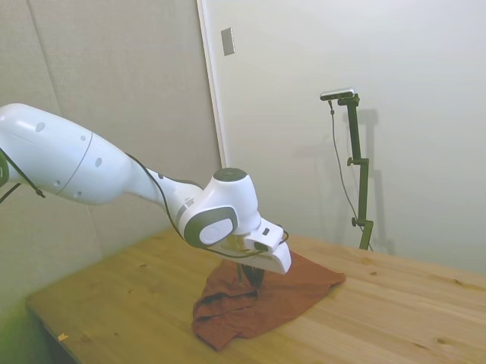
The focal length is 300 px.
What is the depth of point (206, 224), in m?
0.566
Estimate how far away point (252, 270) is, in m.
0.761
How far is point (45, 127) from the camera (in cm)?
40.4
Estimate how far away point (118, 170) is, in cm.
46.4
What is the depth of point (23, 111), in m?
0.398
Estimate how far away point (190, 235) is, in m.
0.573
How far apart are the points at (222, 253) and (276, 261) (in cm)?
15.1
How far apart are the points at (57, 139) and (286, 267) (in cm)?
49.9
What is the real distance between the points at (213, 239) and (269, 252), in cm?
13.5
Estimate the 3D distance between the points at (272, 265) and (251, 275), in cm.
9.9
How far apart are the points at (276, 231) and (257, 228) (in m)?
0.042
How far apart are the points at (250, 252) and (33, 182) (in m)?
0.447
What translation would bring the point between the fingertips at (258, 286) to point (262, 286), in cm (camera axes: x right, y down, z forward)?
0.9, -0.6, -1.8
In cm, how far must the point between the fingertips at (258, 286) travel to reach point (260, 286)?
2.6
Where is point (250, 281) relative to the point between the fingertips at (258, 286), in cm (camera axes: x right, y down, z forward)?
-2.0, -1.7, -1.4
